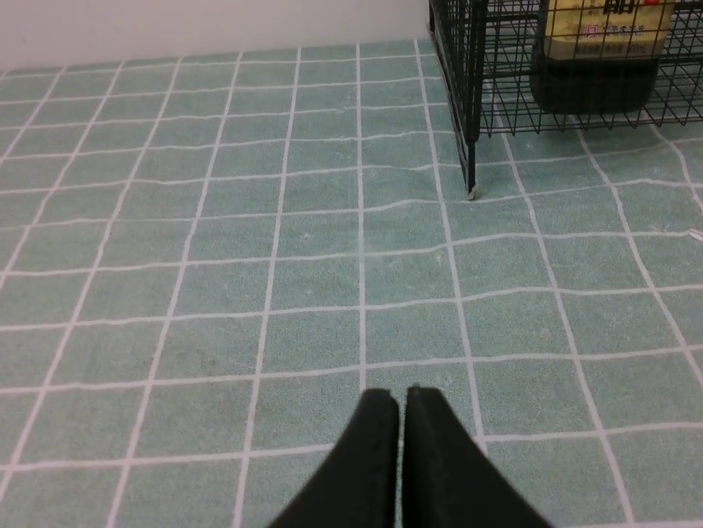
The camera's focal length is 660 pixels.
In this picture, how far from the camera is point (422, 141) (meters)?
I'd estimate 0.438m.

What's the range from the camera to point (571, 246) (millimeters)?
Point (571, 246) sits about 349mm away.

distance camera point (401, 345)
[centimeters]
Looks like 30.6cm.

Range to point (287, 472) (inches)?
It's roughly 10.3in from the lens.

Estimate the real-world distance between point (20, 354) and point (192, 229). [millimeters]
Best guess: 110mm.

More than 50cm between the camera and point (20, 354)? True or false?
false

